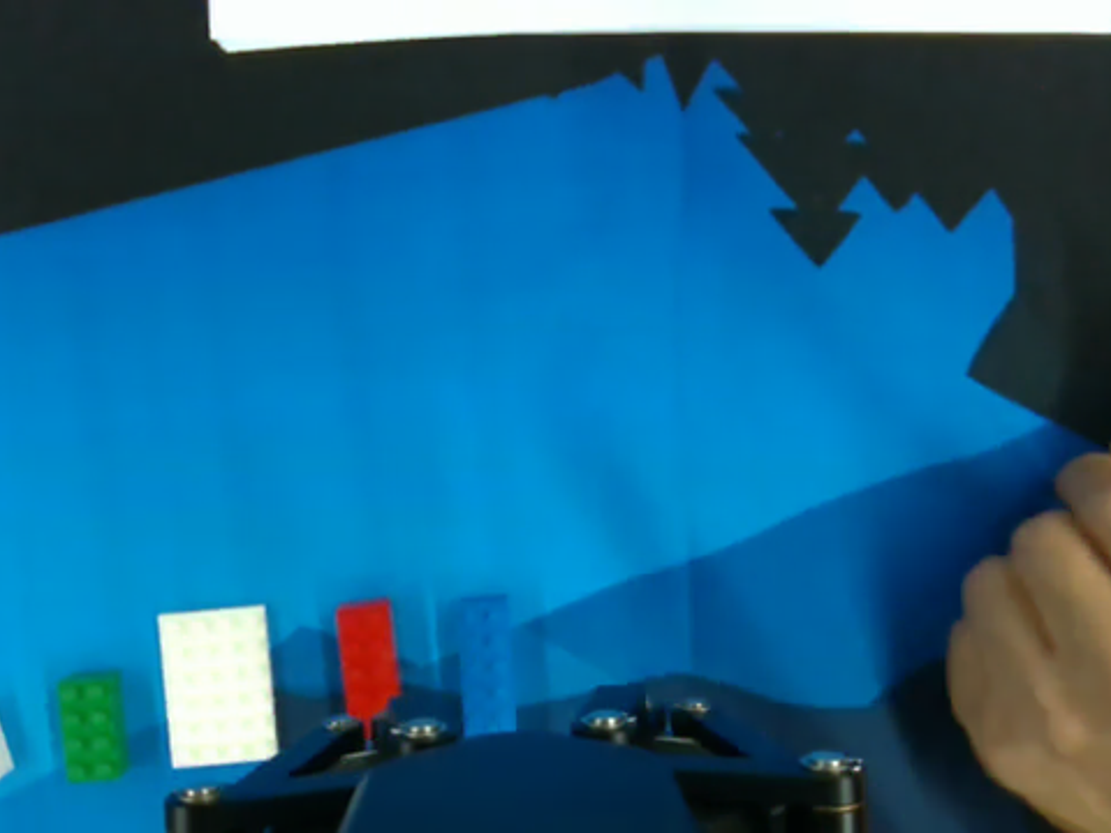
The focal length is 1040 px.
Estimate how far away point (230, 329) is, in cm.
32.1
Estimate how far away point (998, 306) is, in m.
0.322
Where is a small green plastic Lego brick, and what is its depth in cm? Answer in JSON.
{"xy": [91, 709], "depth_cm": 31.8}
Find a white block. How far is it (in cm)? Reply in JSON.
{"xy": [216, 639], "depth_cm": 32.3}
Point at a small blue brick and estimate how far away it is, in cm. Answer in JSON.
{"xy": [487, 667], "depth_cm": 32.0}
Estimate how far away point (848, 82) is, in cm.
31.6
